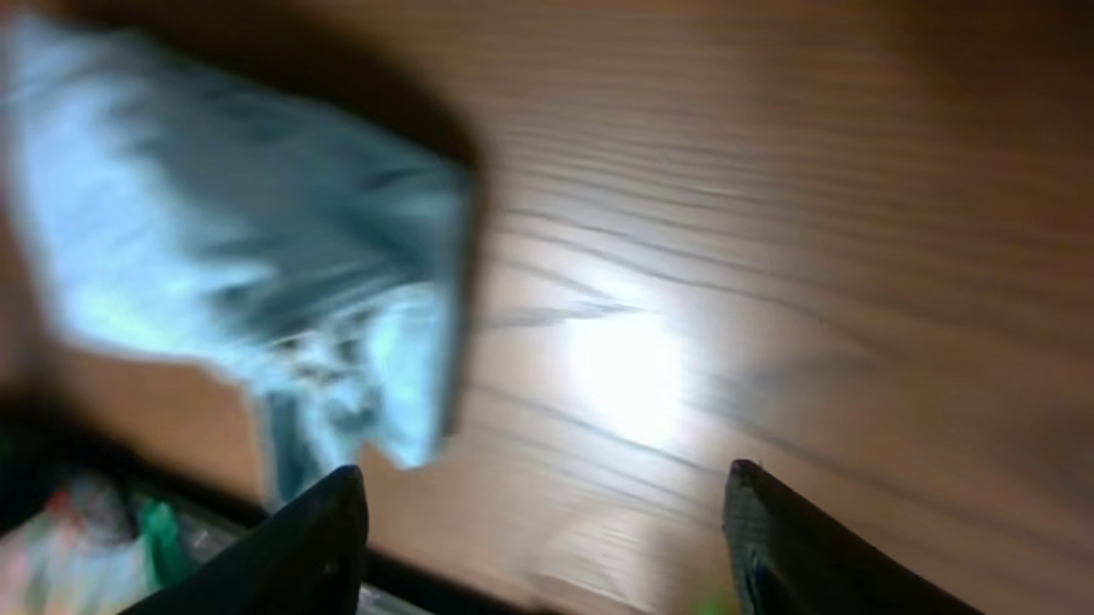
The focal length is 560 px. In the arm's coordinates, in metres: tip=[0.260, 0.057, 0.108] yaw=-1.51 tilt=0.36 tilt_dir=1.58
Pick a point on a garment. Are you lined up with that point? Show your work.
Garment: at (241, 228)
Spot straight below the gripper: (663, 276)
Gap right in the image: about -0.133 m
Gap up in the image: about 0.019 m
Image right, in the arm's axes = (cos(yaw), sin(yaw)) = (cos(-1.51), sin(-1.51)) = (0.061, -0.998)
Image up, in the arm's axes = (-sin(yaw), cos(yaw)) = (0.998, 0.061)
Move = gap right * image right + gap up * image up = -0.133 * (0.061, -0.998) + 0.019 * (0.998, 0.061) = (0.011, 0.134) m
Target = tip + move = (0.260, 0.057) + (0.011, 0.134) = (0.271, 0.191) m
Length of the move = sqrt(0.011^2 + 0.134^2) = 0.134 m
Lined up (within 0.02 m)? 0.134 >= 0.02, so no
